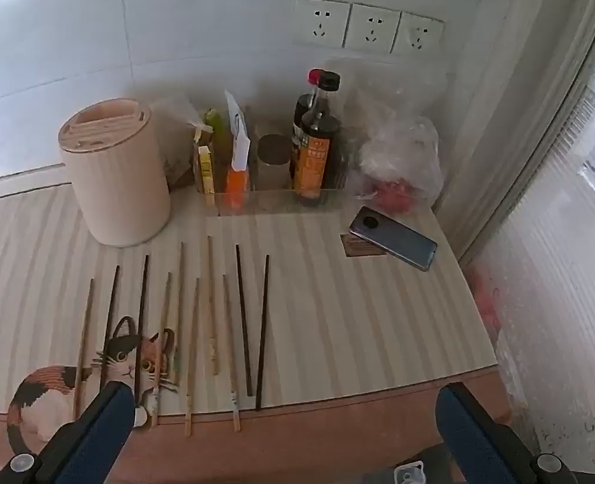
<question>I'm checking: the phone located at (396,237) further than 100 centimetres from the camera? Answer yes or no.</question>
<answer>No.</answer>
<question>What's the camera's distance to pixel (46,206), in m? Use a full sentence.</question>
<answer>The camera sees pixel (46,206) at a depth of 0.559 metres.</answer>
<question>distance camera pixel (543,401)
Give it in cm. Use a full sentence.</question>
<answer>The distance from the camera to pixel (543,401) is 49.1 centimetres.</answer>
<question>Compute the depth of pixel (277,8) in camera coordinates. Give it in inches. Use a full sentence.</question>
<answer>In camera coordinates, pixel (277,8) has a depth of 18.0 inches.</answer>
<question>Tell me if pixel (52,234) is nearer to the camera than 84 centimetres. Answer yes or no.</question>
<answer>Yes.</answer>
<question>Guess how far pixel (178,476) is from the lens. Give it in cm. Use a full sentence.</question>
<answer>The distance between the lens and pixel (178,476) is 34.4 centimetres.</answer>
